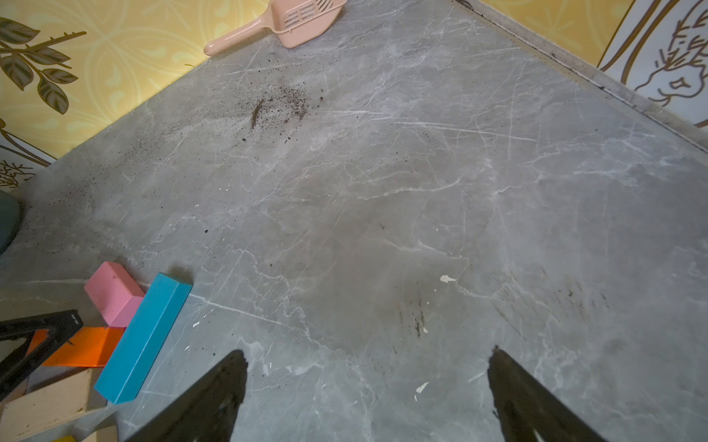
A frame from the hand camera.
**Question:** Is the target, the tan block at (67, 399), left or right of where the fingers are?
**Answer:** left

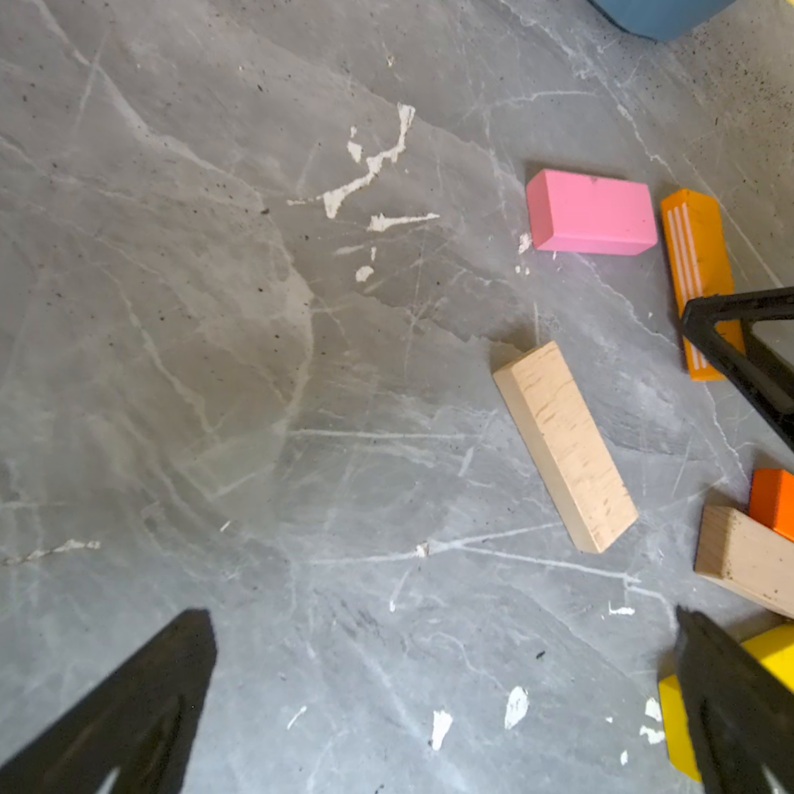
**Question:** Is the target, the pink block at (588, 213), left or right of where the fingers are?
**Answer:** right

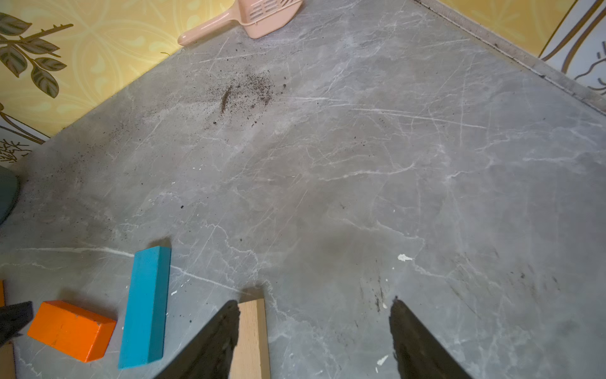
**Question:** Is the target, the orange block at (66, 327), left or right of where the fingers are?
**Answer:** left

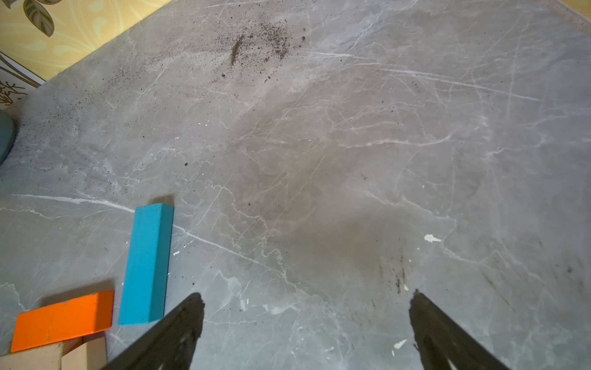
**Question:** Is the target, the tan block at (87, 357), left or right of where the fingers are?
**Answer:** left

